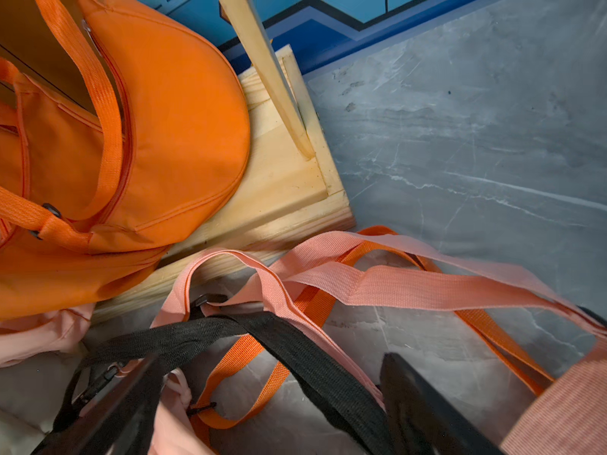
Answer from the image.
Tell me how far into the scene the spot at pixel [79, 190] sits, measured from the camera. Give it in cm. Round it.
About 27 centimetres.

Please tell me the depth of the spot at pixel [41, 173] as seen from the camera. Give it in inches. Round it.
About 10 inches.

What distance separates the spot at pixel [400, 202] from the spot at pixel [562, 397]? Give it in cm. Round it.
About 17 centimetres.

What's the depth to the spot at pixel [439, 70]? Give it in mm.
About 323 millimetres.

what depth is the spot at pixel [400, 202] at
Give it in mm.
About 279 millimetres.

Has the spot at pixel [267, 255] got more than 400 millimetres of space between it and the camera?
Nope.

